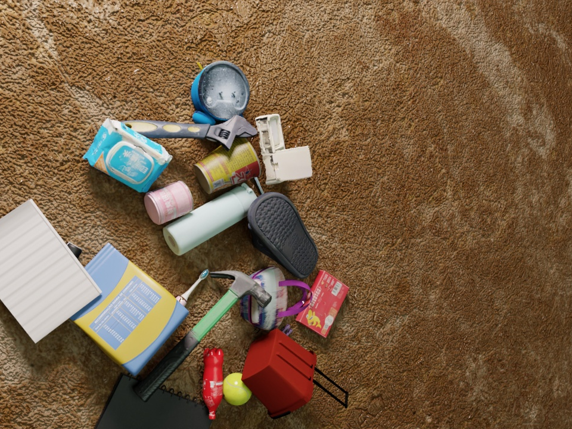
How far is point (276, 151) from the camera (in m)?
1.062
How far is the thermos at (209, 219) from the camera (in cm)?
111.0
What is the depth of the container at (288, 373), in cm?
115.4
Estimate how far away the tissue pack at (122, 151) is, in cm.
101.3
